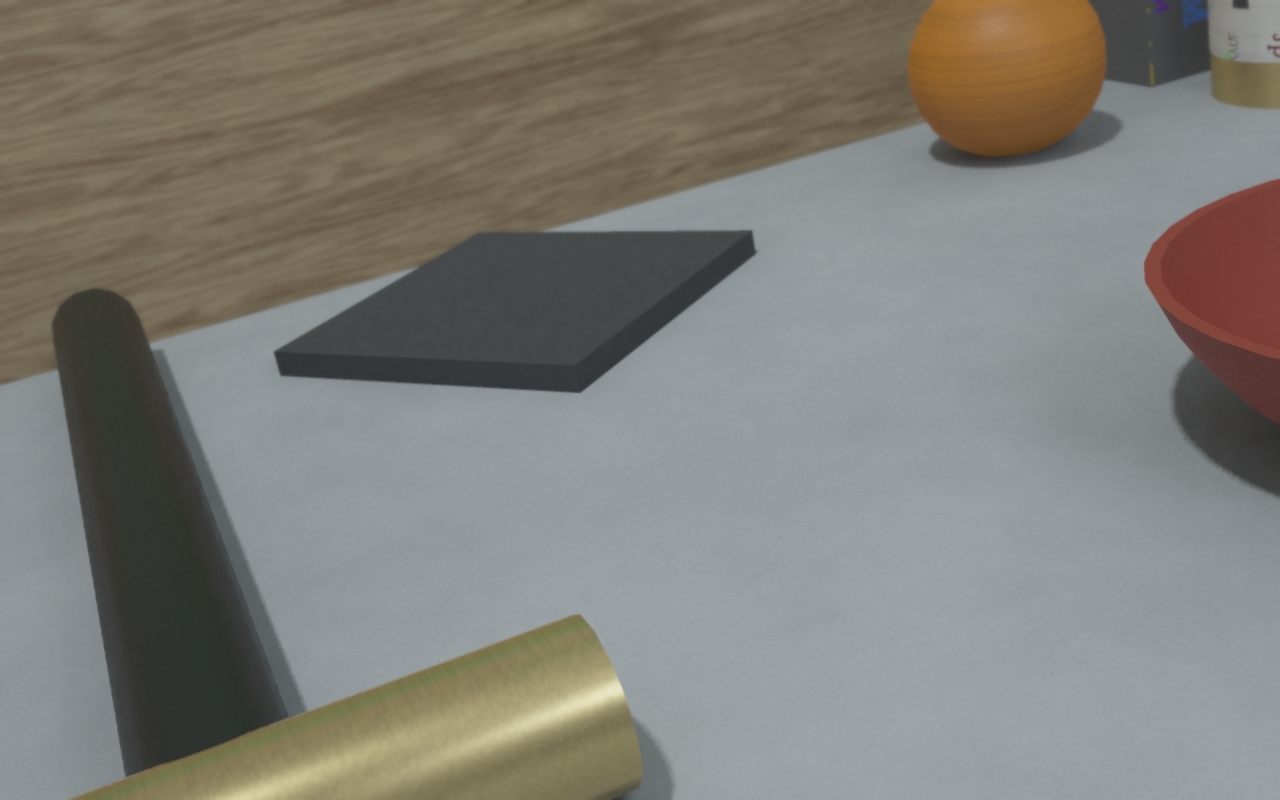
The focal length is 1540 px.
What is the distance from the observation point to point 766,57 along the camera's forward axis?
0.902 m

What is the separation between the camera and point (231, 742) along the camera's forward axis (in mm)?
209

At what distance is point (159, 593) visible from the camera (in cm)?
25.6

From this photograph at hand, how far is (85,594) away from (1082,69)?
0.323m

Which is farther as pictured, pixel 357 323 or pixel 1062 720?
pixel 357 323

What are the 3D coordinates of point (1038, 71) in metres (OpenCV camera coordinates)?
(0.120, -0.099, 0.464)

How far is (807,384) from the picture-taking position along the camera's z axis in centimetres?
35.5

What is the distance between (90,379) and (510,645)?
194 mm

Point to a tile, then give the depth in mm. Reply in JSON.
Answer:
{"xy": [520, 309], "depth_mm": 419}

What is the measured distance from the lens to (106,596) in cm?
26.9

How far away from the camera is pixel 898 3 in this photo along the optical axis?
0.924m

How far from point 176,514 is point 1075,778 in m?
0.169

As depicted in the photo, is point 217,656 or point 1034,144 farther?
point 1034,144

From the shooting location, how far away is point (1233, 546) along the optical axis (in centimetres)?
25.9

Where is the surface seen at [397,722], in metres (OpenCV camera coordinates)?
(-0.033, 0.043, 0.208)

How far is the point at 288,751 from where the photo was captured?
20.5 centimetres

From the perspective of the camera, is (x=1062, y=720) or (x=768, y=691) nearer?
(x=1062, y=720)

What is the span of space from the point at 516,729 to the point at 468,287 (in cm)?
25.1
